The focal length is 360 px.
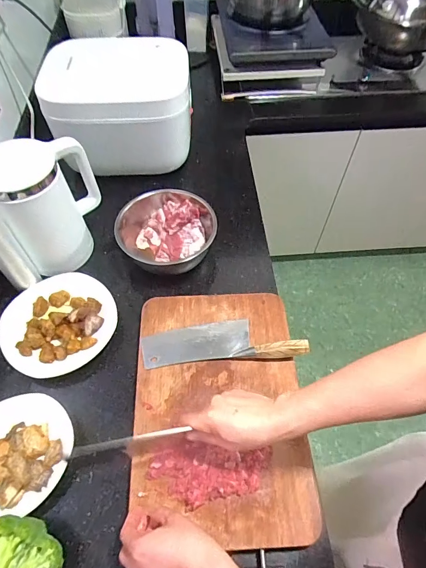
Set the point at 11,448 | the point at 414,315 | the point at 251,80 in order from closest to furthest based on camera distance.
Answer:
1. the point at 11,448
2. the point at 251,80
3. the point at 414,315

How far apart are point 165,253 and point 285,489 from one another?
1.546 feet

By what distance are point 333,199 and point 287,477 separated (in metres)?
1.139

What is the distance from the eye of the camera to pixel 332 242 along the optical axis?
161.5 cm

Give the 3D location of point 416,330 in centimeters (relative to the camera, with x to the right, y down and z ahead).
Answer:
(83.9, 19.2, 150.4)

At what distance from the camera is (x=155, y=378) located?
1.992ft

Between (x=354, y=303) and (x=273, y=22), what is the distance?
107.9 cm

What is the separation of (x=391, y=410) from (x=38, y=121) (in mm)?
825

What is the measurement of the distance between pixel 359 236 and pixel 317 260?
0.205 m

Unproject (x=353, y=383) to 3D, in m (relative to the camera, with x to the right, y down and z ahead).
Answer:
(0.160, 0.113, 0.414)

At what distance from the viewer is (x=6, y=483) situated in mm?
519

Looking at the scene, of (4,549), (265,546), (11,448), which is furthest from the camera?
(11,448)

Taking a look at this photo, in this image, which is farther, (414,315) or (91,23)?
(414,315)

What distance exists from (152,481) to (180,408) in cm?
10.9

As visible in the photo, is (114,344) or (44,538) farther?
(114,344)

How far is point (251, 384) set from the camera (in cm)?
60.7

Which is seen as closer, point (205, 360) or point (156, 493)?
point (156, 493)

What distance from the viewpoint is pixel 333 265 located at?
166.5cm

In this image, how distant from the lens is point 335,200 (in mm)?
1436

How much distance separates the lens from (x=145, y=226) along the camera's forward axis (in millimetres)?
794

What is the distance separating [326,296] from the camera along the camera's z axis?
5.237 ft

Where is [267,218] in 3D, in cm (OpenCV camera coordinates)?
(21.9, -26.3, 145.9)

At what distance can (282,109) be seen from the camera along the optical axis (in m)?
1.096
